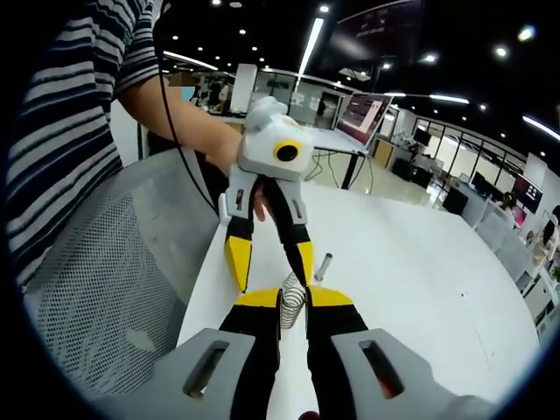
So which is further, the point at (x=340, y=121) or the point at (x=443, y=182)?
the point at (x=443, y=182)
Determine the distance from the point at (x=347, y=71) to the point at (x=443, y=182).
4.207 m
Which sits in front relative to the camera, the point at (x=353, y=235) or the point at (x=353, y=165)?
the point at (x=353, y=235)
How do the point at (x=419, y=181) and the point at (x=406, y=295) compare, which is closer to the camera?
the point at (x=406, y=295)
Quick one: depth of the point at (x=347, y=71)?
4.095 m
